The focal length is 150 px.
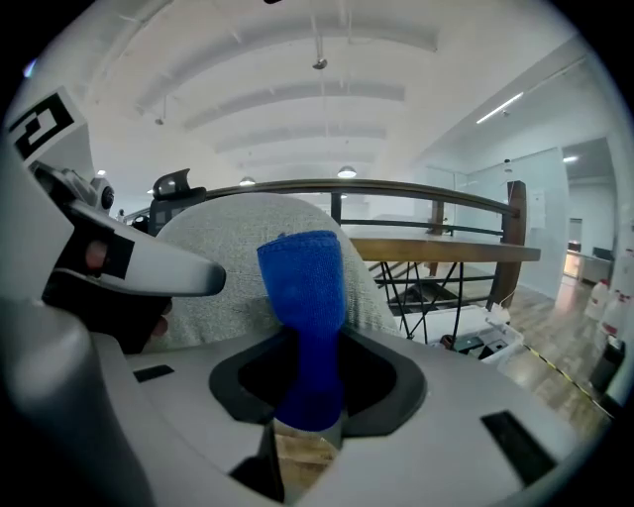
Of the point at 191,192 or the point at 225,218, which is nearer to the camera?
the point at 225,218

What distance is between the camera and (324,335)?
8.6 cm

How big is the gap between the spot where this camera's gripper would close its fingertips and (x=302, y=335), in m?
0.02

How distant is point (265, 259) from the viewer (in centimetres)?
9.7

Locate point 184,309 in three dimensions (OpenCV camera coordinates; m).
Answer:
(-0.161, 0.068, 0.138)

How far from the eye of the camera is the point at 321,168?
5.36 m

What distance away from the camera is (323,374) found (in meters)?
0.09

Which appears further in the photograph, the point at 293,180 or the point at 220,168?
the point at 220,168

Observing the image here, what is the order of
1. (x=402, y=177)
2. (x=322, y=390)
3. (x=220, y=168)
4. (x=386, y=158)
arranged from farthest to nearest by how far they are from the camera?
(x=220, y=168) > (x=386, y=158) > (x=402, y=177) > (x=322, y=390)

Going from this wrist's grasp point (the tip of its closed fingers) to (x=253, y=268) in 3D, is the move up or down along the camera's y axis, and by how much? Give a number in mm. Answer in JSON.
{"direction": "up", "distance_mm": 37}

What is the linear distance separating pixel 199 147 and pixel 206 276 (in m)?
5.80

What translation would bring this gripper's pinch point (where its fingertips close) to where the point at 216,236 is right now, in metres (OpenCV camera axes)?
(-0.110, -0.072, 0.045)

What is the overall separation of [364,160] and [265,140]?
3333 millimetres

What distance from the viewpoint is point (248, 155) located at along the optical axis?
169.38 inches

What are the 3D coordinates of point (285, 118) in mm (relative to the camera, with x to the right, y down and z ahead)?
(-823, -3344, 2942)

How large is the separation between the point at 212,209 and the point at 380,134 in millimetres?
4980

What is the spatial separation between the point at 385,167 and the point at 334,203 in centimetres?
412.8

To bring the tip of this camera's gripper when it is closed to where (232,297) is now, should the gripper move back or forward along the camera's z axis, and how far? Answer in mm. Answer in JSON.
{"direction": "forward", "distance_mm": 30}

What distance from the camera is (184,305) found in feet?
0.46

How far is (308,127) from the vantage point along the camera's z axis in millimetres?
3309

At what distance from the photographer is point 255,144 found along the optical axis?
3.79 m

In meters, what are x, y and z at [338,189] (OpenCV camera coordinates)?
(0.105, -0.343, 0.774)

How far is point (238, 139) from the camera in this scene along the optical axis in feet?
11.31

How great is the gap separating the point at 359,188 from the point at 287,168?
5.57 metres

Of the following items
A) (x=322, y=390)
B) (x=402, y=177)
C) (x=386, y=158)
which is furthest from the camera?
(x=386, y=158)

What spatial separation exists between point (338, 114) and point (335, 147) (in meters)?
1.27
